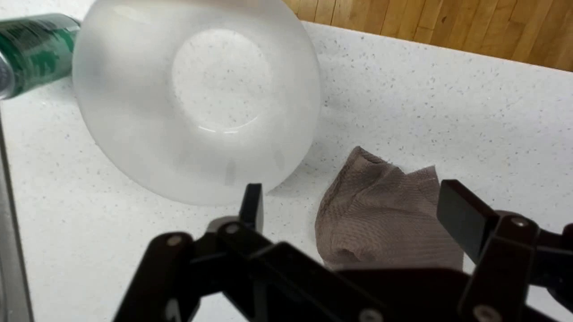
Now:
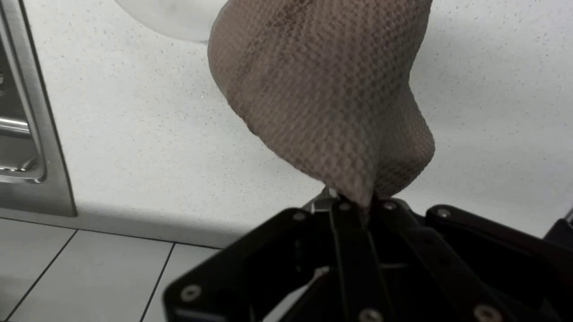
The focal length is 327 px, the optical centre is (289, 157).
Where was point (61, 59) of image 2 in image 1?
[42, 200]
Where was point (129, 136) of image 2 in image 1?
[115, 282]
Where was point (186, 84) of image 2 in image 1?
[191, 227]
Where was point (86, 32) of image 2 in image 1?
[75, 172]
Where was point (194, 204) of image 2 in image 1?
out of view
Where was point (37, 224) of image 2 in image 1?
out of view
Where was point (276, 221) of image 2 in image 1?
on the gripper
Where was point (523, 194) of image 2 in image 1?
out of view
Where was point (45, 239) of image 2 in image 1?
out of view
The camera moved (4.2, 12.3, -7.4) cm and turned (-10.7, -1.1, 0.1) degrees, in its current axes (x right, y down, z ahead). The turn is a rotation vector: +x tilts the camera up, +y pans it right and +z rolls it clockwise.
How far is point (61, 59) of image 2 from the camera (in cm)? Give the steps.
Same point in image 1: (42, 200)
Lens distortion: small
Corrected for the turn = (42, 200) rotated by (10.7, 1.1, -0.1) degrees = (53, 139)
Shift in y = 139 - 59 = 80 px
Pixels from centre = 139 - 157 = -18 px
Depth = (focal length * move down - pixels from centre * move ahead) / shift = (327 * 12.3 - (-18) * (-7.4)) / 80 = (4022.1 - 133.2) / 80 = 3888.9 / 80 = 48.6 cm
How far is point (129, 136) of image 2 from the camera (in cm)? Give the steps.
Same point in image 1: (115, 282)
Lens distortion: small
Corrected for the turn = (115, 282) rotated by (10.7, 1.1, -0.1) degrees = (132, 215)
Shift in y = 215 - 136 = 79 px
Pixels from centre = 215 - 157 = 58 px
Depth = (focal length * move down - pixels from centre * move ahead) / shift = (327 * 12.3 - 58 * (-7.4)) / 79 = (4022.1 - (-429.2)) / 79 = 4451.3 / 79 = 56.3 cm
